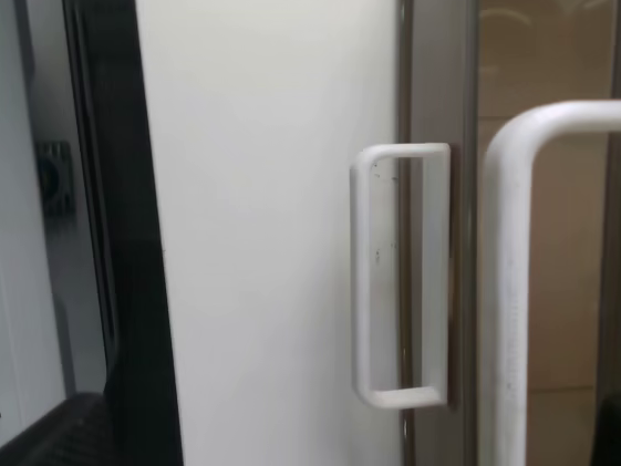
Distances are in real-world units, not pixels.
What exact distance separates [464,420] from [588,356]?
0.126m

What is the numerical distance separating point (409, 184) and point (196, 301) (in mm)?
109

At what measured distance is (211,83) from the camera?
29.3 cm

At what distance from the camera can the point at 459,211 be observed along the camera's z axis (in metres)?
0.233

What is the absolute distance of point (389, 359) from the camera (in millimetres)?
316

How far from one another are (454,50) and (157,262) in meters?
0.157

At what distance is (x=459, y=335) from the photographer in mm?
237

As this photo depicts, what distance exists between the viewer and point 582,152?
31.5cm

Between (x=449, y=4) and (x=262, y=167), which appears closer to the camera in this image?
(x=449, y=4)

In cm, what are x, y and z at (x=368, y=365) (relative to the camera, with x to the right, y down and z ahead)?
(2.1, 4.9, 24.6)

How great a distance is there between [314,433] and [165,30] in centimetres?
19.4

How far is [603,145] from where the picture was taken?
0.316 meters

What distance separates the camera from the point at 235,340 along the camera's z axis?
12.23 inches

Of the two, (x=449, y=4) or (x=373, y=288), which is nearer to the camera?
(x=449, y=4)

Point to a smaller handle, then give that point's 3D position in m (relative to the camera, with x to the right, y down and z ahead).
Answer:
[400,275], at (0.042, 0.019, 0.311)

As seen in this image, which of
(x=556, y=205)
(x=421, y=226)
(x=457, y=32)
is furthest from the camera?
(x=556, y=205)

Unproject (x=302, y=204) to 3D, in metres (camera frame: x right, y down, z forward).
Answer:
(-0.004, -0.013, 0.305)

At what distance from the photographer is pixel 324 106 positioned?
0.985ft
